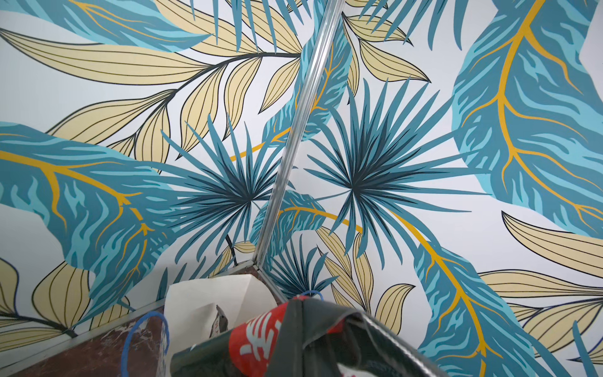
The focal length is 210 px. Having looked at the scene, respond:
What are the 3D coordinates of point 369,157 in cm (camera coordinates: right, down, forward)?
(18.2, -7.4, 56.1)

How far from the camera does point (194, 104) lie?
1.521 ft

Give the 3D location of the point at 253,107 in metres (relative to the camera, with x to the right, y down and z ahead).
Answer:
(-0.129, -0.202, 0.571)

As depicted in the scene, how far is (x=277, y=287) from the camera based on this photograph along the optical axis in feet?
2.804

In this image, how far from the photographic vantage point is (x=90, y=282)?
471 mm

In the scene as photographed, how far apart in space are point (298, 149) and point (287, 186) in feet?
0.444

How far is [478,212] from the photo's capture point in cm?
42.3

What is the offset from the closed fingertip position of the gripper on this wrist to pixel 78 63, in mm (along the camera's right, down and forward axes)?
(-339, -227, 226)

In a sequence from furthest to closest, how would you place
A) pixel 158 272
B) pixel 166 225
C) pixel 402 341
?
1. pixel 158 272
2. pixel 166 225
3. pixel 402 341

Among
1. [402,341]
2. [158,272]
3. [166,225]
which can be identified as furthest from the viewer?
[158,272]

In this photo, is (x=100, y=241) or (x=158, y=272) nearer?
(x=100, y=241)

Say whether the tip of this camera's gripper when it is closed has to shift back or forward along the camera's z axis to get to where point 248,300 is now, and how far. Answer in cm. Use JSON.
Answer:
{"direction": "forward", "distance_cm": 36.9}

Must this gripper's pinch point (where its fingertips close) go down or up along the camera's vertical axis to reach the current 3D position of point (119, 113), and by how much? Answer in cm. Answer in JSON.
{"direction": "up", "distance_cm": 17.6}

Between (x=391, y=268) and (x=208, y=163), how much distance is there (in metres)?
0.543

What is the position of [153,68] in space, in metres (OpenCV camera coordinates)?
(-0.271, -0.204, 0.388)

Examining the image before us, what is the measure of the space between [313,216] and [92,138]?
55.5cm

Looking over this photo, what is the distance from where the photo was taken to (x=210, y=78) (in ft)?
1.517

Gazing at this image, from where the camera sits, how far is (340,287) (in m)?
0.658

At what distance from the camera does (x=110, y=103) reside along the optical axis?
366 millimetres

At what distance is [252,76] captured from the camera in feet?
1.741

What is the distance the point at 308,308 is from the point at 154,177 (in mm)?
514

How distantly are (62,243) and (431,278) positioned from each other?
77.3 centimetres

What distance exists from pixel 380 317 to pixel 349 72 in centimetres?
63.7

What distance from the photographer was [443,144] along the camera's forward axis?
1.476ft

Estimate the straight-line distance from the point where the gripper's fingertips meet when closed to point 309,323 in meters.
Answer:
0.019

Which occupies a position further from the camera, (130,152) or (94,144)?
(130,152)

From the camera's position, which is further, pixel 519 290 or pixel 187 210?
pixel 187 210
